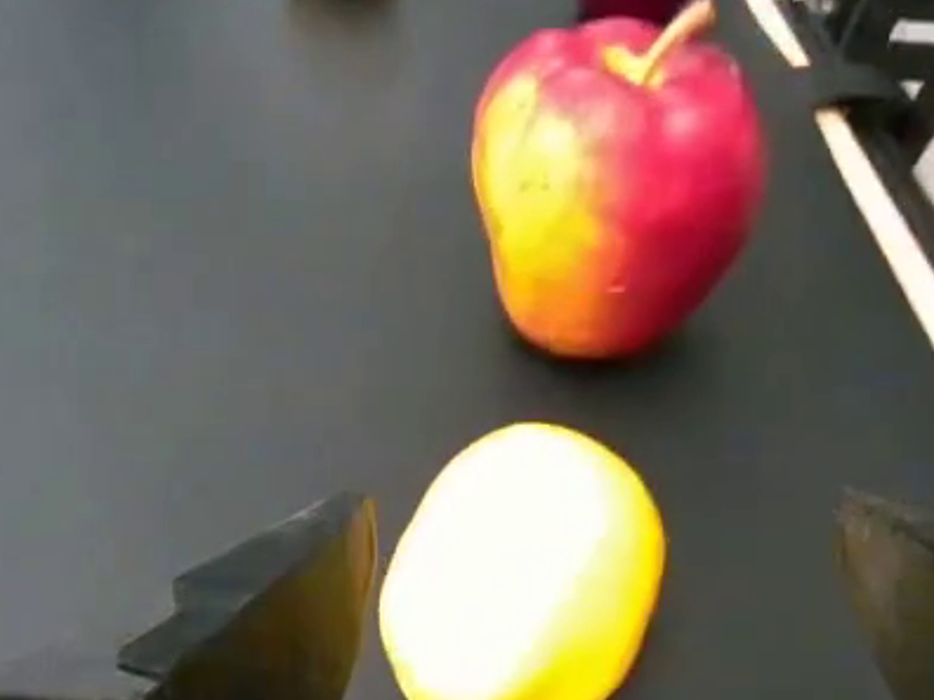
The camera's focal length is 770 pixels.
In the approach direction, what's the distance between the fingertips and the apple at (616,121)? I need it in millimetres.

about 84 millimetres

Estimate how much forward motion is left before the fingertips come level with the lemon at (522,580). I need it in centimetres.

about 2.4 centimetres

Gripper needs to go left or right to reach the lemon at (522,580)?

left

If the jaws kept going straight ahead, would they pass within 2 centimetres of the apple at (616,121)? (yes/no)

no

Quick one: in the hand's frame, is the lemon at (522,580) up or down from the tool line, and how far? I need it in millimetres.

23 millimetres down

